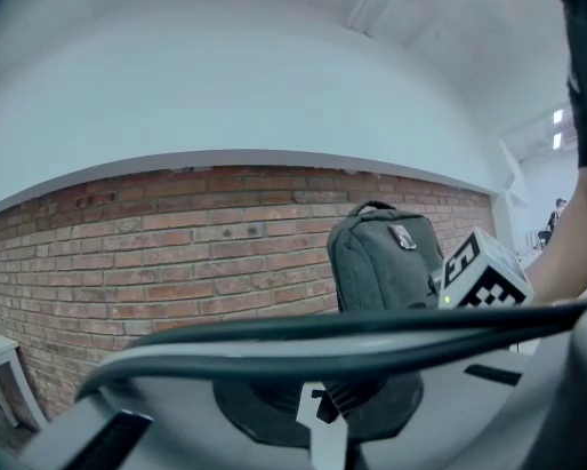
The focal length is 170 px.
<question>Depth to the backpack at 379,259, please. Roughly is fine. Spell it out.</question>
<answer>Two hundred seventy-six millimetres</answer>
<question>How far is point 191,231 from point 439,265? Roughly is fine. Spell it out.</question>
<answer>Six hundred eighty-one millimetres</answer>
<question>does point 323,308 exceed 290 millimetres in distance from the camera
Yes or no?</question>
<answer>Yes</answer>
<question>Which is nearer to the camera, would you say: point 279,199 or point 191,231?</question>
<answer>Point 191,231</answer>
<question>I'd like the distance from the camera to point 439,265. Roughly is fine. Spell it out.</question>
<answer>Two hundred eighty-two millimetres</answer>
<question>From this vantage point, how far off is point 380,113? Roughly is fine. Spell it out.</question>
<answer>Six hundred seventeen millimetres</answer>
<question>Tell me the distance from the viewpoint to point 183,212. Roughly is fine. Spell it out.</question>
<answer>Five hundred twenty-three millimetres</answer>
